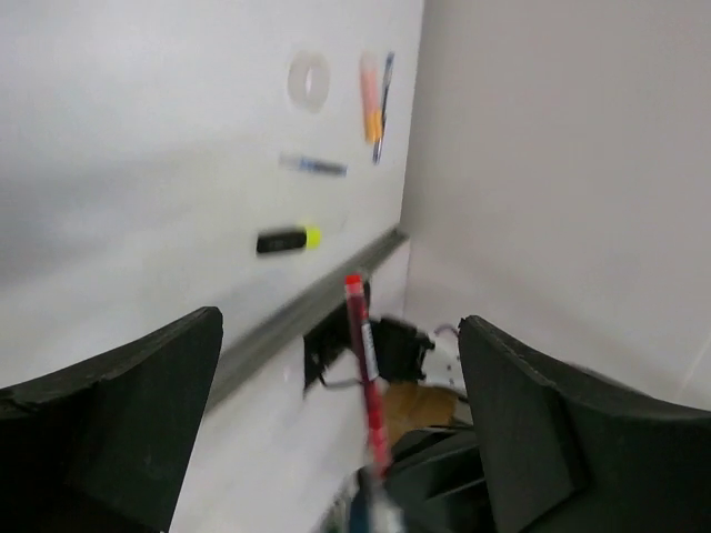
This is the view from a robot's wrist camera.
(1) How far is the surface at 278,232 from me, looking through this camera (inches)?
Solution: 19.1
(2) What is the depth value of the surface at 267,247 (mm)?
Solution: 463
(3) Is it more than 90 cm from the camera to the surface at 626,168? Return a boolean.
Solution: False
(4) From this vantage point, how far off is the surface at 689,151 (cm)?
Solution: 63.0
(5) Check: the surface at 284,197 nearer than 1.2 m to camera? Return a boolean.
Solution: True
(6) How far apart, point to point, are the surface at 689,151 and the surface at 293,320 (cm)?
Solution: 62.0
